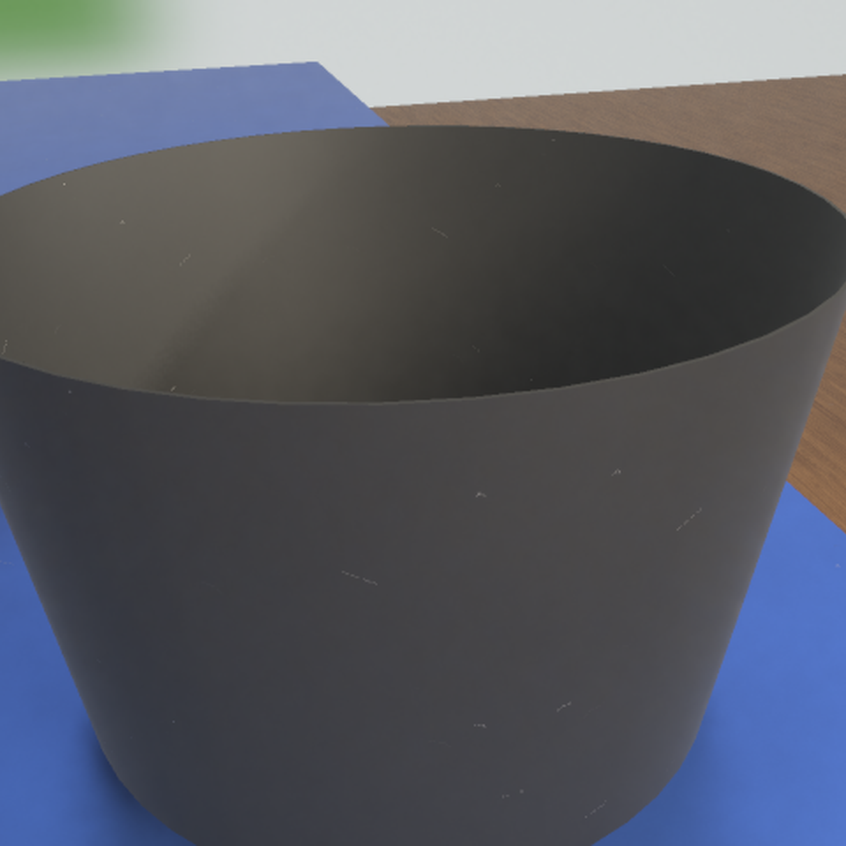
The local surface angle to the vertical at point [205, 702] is 8 degrees.
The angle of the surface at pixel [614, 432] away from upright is 8 degrees.
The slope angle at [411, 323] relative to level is 82 degrees.
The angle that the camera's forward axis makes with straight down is 63 degrees.
